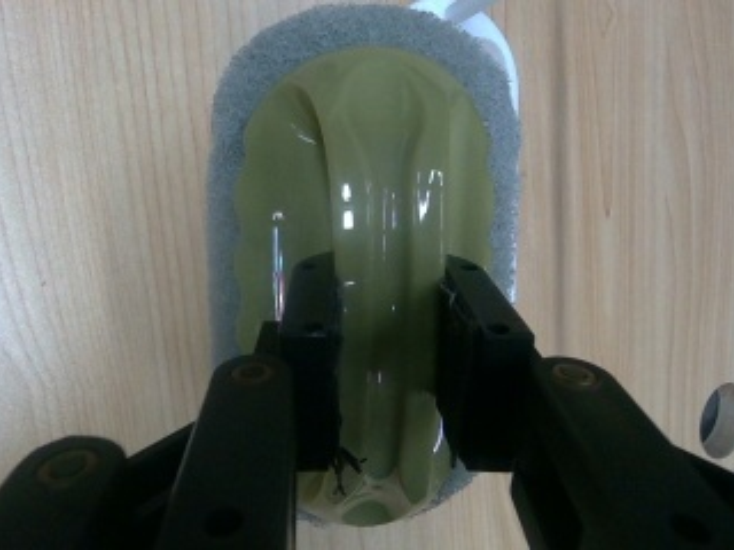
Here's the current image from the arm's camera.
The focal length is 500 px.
<question>How far from the camera would you say the wooden table located at (21, 230) is?</question>
<answer>0.155 m</answer>
<question>Depth of the olive-green glossy scrubber located at (377, 173) from the viewer?</question>
<answer>0.090 m</answer>
<question>From this vantage point, how far off is the spot at (239, 147)?</question>
<answer>0.109 m</answer>
<question>Which is the far one, the spot at (723, 399) or the spot at (427, 156)?</question>
<answer>the spot at (723, 399)</answer>
